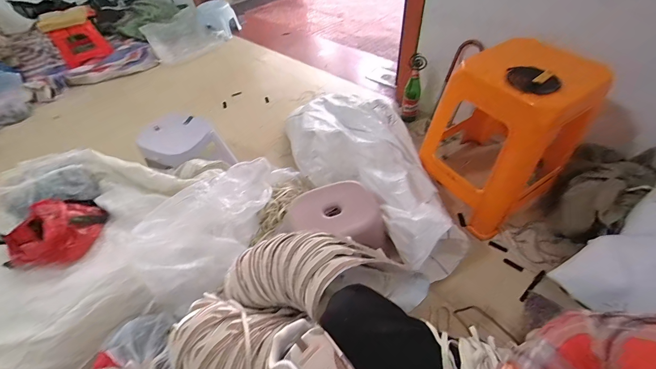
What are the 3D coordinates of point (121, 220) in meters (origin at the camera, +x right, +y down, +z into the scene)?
(-0.664, 0.117, 0.915)

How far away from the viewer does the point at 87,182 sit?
981 millimetres

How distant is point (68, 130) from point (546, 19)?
232.7 centimetres

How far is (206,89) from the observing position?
1.960 metres

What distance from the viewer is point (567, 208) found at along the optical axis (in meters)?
0.937

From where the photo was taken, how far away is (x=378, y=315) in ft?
1.652

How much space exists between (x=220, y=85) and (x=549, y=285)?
6.673 ft

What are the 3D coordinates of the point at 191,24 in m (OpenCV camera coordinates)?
(-1.042, -1.219, 2.171)

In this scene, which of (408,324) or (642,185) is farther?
(642,185)

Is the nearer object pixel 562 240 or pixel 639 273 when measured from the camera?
pixel 639 273

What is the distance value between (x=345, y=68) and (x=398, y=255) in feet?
5.908

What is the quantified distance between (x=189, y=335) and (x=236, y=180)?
451 mm

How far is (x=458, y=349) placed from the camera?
1.336 feet

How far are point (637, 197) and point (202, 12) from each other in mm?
2612

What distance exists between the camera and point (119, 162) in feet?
3.410

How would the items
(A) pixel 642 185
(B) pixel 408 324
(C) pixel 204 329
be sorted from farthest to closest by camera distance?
1. (A) pixel 642 185
2. (C) pixel 204 329
3. (B) pixel 408 324

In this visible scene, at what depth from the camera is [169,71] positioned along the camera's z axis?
1.989 meters

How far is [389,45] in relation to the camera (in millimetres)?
1944

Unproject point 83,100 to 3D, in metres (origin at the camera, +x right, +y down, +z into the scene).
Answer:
(-1.594, -0.550, 1.856)

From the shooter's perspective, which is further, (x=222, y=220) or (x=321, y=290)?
(x=222, y=220)

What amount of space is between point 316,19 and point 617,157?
2.332 m

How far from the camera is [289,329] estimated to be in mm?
470

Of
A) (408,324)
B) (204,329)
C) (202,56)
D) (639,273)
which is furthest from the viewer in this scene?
(202,56)
